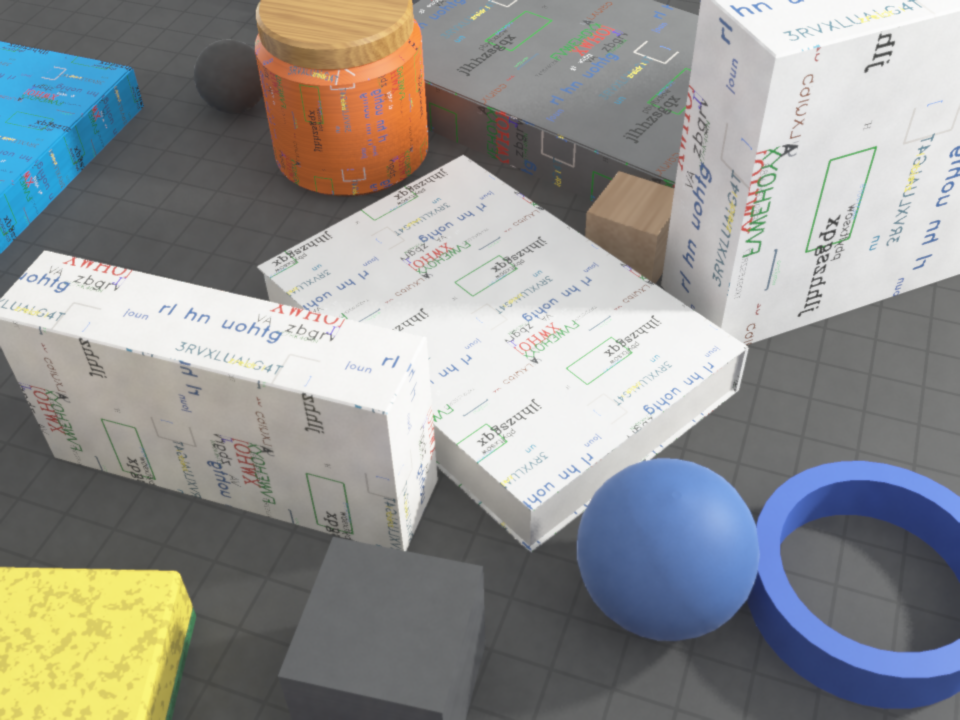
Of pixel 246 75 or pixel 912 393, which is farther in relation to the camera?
pixel 246 75

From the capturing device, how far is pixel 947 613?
423 millimetres

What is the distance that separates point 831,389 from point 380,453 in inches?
8.83

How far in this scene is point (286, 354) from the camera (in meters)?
0.401

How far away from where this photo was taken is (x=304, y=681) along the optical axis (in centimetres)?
35.0

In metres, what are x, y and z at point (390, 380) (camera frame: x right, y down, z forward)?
(-0.032, 0.007, 0.391)

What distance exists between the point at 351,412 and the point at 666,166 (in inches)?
10.10

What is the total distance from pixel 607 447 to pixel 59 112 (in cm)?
38.2

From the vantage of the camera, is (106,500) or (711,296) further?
(711,296)

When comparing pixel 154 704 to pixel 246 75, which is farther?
pixel 246 75

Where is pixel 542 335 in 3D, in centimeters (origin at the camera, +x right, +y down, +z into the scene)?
(2.8, -1.1, 48.8)

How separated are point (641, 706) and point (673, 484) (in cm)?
8.4

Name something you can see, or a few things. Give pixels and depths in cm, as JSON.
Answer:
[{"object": "ball", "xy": [668, 549], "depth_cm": 37.4}, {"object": "cube", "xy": [633, 223], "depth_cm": 52.8}]

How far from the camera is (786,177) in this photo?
45.0 cm

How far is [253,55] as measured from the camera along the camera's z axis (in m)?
0.641

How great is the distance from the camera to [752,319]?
1.671ft

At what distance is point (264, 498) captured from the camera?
449 millimetres

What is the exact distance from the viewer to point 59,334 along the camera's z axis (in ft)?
1.350
